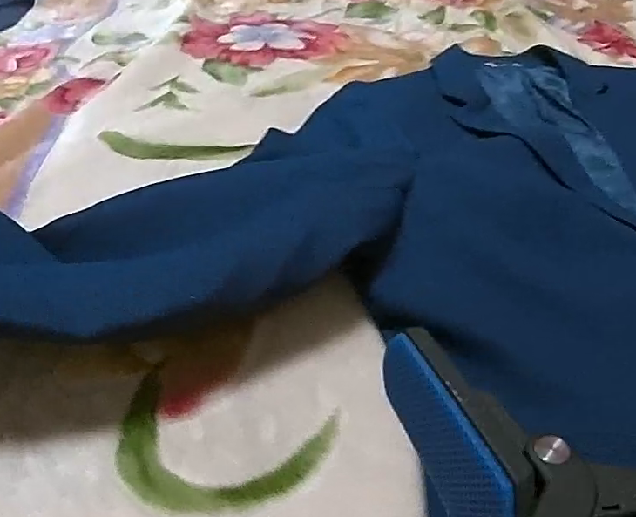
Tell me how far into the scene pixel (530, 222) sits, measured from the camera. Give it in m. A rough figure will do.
0.32 meters.
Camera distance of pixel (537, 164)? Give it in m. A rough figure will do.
0.39 meters.
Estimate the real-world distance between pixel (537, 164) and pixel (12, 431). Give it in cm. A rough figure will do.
38 centimeters.
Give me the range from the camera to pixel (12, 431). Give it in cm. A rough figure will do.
21 centimeters.
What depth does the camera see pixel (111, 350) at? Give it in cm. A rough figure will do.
25 centimeters.
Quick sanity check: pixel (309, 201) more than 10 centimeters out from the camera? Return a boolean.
True
